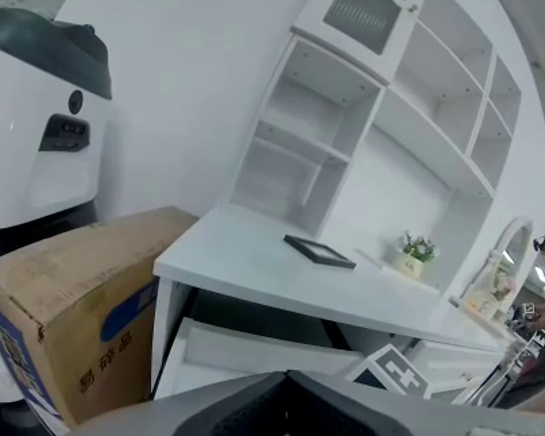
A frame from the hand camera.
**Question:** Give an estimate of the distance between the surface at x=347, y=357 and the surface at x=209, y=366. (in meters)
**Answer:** around 0.247 metres

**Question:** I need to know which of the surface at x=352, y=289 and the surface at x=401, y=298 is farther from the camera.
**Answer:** the surface at x=401, y=298

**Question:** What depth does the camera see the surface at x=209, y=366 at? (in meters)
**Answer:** around 0.265 metres

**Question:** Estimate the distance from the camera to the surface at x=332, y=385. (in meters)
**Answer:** around 0.070 metres

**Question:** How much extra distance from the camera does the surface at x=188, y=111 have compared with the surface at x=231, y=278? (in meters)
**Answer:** around 0.503 metres

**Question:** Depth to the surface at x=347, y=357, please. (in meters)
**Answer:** around 0.299 metres

